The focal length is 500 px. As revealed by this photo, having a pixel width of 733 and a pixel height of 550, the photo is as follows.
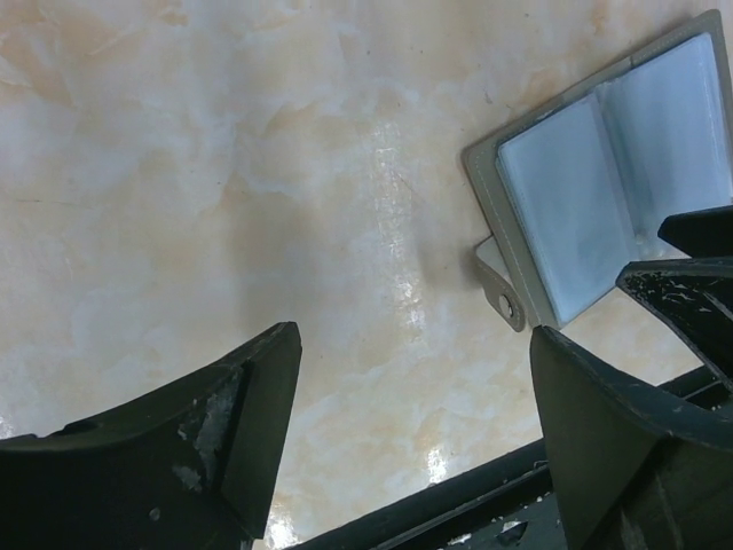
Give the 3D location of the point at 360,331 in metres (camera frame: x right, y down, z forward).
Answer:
(-0.002, 0.024, 0.213)

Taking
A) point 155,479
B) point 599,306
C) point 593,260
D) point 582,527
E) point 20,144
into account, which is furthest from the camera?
point 599,306

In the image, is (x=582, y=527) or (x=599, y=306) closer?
(x=582, y=527)

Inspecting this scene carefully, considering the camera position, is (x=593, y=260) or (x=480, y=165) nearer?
(x=480, y=165)

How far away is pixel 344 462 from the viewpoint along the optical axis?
22.4cm

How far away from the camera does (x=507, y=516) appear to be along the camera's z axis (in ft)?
0.86

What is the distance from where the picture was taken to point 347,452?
0.732 ft

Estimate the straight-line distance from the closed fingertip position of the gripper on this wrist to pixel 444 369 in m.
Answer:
0.09

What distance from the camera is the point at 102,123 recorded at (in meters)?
0.17

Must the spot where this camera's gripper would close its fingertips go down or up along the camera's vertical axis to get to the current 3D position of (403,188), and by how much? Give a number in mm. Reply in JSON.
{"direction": "up", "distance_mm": 55}

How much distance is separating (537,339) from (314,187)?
4.09 inches

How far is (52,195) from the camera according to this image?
0.17m

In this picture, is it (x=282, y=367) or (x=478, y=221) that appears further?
(x=478, y=221)

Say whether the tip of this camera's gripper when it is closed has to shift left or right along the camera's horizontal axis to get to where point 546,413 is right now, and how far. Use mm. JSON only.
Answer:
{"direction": "right", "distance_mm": 33}

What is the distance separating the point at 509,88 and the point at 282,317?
0.14 metres

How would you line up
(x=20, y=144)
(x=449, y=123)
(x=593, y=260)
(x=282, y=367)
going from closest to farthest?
(x=282, y=367) → (x=20, y=144) → (x=449, y=123) → (x=593, y=260)

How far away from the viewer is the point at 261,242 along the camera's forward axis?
0.19 metres

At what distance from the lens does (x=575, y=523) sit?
103 millimetres

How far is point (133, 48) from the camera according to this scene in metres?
0.17

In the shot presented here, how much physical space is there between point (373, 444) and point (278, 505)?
1.89 inches

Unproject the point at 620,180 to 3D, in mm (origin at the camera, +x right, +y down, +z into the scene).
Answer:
(124, -46, 231)

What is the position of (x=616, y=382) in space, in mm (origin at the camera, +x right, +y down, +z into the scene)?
(49, 21, 93)

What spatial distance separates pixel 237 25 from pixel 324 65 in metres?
0.03

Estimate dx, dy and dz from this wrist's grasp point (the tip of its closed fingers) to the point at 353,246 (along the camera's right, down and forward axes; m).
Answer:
(-0.019, -0.031, 0.056)

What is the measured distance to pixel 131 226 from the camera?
0.18m

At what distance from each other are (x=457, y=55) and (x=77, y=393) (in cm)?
19.4

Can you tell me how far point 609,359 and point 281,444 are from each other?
21.0 cm
